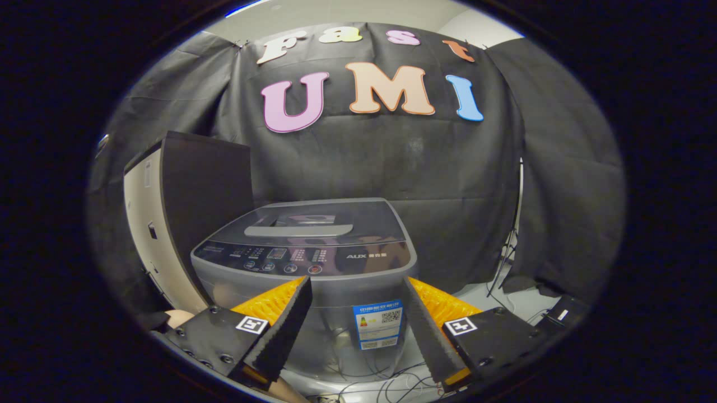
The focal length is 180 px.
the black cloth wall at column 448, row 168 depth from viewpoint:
63.8 centimetres
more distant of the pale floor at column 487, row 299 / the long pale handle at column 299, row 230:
the pale floor
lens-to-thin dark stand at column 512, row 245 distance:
84.7 centimetres
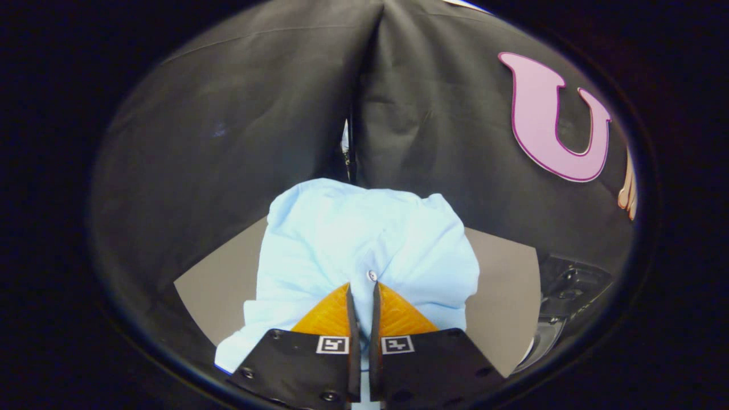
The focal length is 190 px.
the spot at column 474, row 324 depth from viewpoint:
11.4 centimetres
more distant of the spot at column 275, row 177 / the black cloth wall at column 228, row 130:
the spot at column 275, row 177
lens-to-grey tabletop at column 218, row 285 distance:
13.7 centimetres
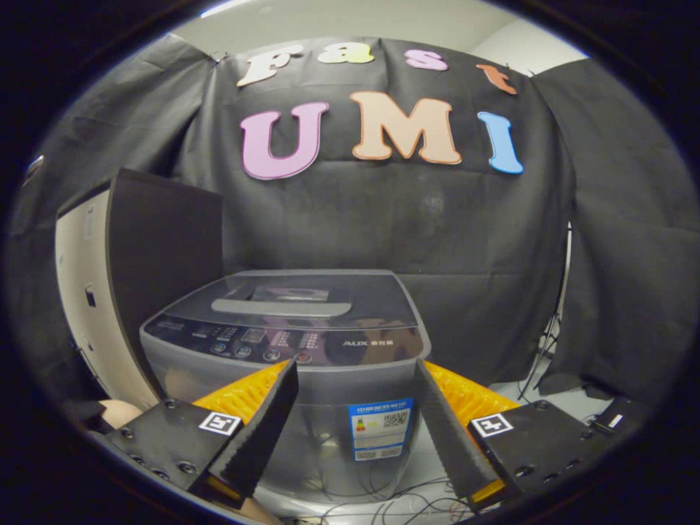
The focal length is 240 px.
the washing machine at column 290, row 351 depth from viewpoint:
19.1 centimetres
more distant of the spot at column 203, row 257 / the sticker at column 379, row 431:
the spot at column 203, row 257
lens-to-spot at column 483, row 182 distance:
62.2 centimetres
